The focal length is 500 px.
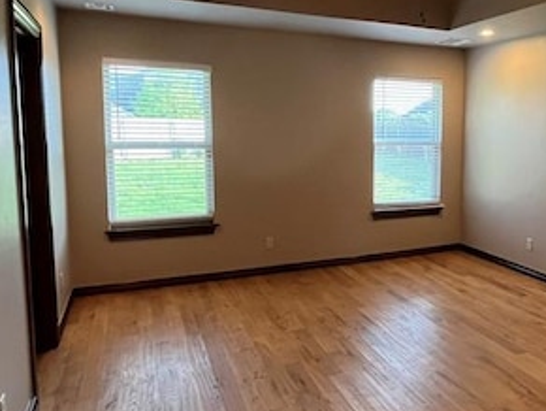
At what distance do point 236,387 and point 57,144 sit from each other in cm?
224

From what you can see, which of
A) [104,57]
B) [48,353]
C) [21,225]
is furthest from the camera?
[104,57]

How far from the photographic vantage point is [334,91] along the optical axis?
16.2 feet

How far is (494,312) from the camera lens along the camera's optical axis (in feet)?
12.4

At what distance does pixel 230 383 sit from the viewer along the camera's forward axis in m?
3.01

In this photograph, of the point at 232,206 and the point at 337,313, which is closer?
the point at 337,313

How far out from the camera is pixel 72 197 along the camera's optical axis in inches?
178

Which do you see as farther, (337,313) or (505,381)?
(337,313)

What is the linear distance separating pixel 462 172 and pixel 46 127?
4121 millimetres

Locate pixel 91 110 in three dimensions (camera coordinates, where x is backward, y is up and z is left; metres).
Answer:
(-4.45, 0.80, 1.42)

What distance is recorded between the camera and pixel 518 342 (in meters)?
3.21

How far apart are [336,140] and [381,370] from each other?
2.61 meters

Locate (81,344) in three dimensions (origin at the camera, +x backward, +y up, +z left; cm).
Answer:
(-370, -90, 120)

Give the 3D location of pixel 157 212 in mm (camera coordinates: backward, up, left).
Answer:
(-4759, -40, 961)

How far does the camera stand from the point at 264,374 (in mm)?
3080

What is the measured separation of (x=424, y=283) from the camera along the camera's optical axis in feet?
15.0

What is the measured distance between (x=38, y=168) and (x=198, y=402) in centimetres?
173

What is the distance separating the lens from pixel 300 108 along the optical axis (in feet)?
16.0

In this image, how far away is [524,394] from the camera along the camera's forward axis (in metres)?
2.58

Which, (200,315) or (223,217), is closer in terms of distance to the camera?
(200,315)

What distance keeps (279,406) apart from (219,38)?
3.21 m

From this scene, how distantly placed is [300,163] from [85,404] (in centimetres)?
279

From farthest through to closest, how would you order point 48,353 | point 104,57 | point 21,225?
1. point 104,57
2. point 48,353
3. point 21,225
